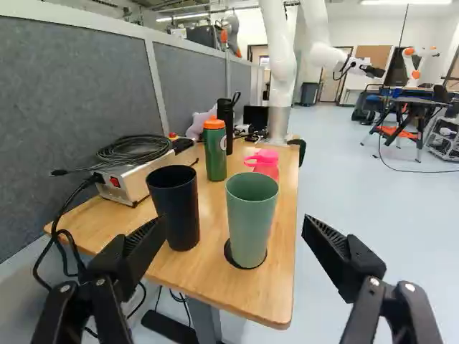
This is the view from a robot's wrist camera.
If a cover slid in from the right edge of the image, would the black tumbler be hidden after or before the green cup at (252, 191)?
after

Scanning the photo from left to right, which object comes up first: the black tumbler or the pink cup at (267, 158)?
the black tumbler

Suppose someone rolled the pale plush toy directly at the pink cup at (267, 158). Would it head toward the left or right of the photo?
right

